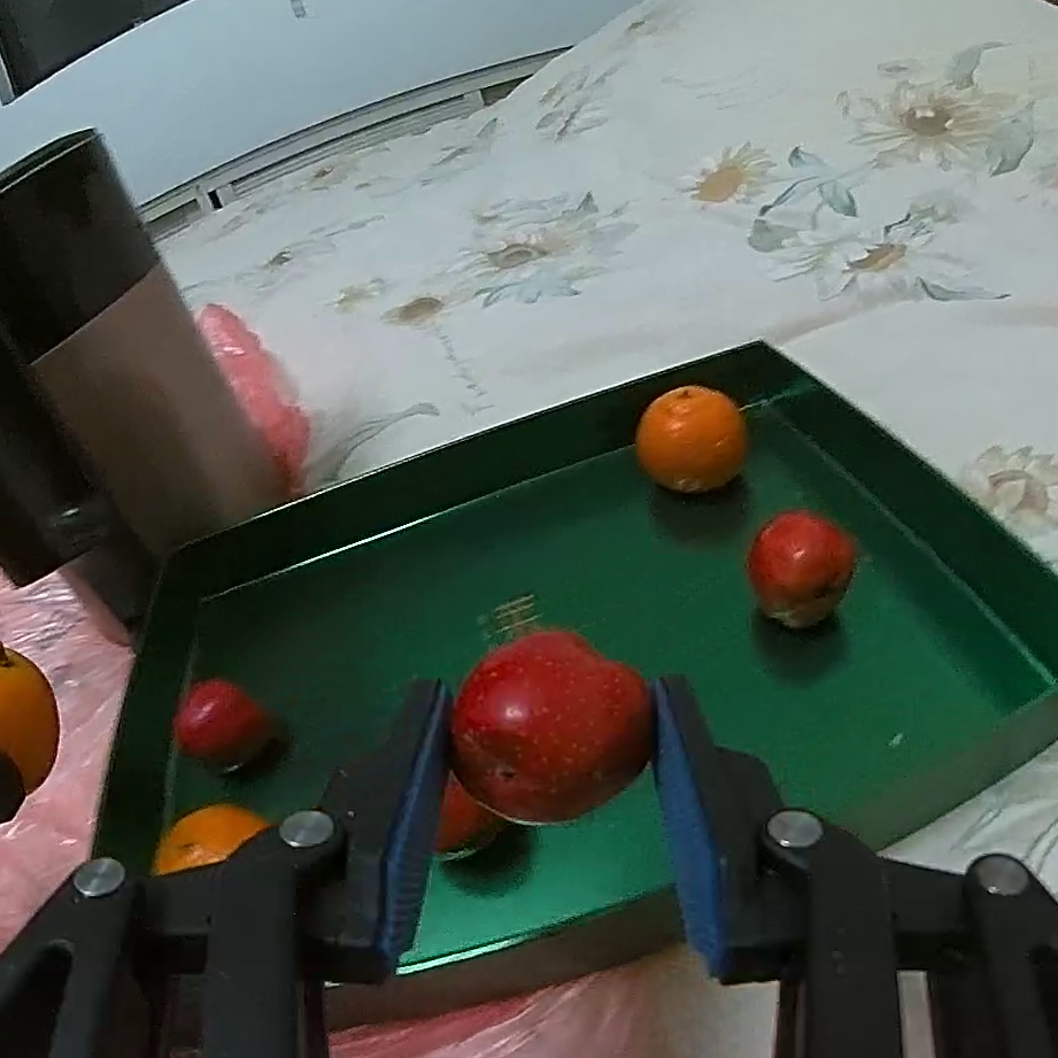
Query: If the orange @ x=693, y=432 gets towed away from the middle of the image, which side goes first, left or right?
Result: right
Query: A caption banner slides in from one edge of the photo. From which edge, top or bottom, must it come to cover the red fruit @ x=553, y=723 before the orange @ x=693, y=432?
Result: bottom
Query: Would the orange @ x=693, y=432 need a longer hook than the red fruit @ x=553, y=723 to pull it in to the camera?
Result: yes
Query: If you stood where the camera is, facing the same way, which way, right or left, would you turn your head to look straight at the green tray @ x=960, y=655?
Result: right
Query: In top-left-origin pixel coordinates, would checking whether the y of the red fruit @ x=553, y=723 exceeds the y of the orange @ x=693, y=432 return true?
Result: yes
